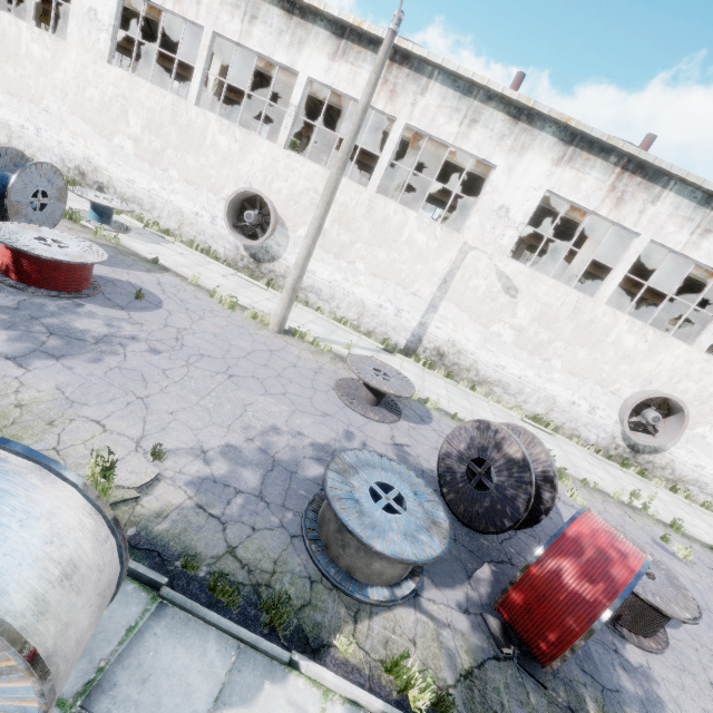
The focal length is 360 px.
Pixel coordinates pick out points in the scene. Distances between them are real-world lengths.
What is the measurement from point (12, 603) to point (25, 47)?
23.0 metres

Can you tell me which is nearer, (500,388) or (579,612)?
(579,612)

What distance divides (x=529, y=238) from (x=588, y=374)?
1639 cm

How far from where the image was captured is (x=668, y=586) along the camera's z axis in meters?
6.57

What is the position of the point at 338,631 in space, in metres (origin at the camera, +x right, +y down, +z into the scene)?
(-0.22, 3.24, 4.21)

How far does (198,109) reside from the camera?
1444 centimetres

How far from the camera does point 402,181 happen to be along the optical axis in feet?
53.8

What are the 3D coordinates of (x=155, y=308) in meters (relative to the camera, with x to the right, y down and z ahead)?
(-5.32, -1.28, 9.44)

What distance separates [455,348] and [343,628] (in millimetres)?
12267

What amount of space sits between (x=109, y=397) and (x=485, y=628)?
6.81 metres

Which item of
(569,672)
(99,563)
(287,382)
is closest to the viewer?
(99,563)

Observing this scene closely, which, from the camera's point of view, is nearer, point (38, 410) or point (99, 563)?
point (99, 563)

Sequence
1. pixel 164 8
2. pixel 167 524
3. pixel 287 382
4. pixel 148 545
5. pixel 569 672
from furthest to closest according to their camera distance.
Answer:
pixel 164 8 > pixel 287 382 > pixel 569 672 > pixel 167 524 > pixel 148 545

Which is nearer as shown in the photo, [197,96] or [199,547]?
[199,547]

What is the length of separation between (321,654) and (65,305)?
8272 millimetres

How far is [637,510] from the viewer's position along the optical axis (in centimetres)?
1141

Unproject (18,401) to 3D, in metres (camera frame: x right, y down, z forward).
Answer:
(-4.82, 0.64, 5.08)

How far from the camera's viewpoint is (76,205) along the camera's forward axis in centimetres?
1427

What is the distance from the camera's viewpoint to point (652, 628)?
6246 mm

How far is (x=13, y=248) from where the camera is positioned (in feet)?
23.5

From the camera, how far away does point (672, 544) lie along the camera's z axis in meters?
10.4

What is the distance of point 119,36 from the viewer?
1127 inches

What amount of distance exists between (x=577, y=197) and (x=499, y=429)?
10.8 m
